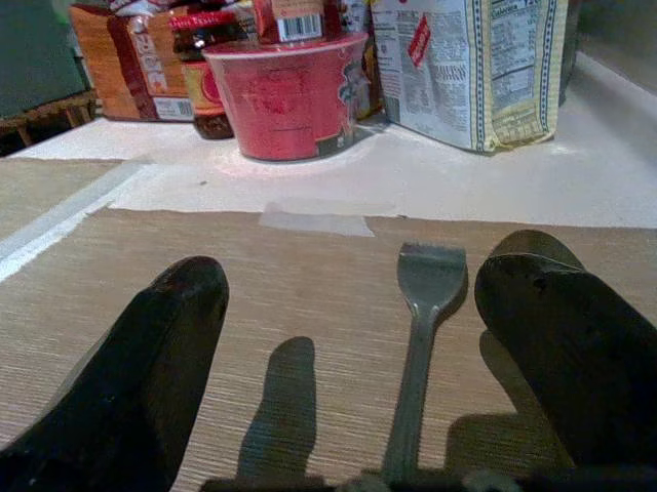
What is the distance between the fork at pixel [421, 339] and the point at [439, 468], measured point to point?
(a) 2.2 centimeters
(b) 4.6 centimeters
(b)

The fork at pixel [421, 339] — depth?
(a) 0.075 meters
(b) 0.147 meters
(b)

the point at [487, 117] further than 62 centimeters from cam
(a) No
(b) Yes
(a)

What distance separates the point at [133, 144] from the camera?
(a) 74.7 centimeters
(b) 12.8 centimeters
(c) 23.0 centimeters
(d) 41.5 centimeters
(d)

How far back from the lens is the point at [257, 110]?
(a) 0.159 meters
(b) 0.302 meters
(b)

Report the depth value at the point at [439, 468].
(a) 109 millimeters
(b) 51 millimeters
(a)

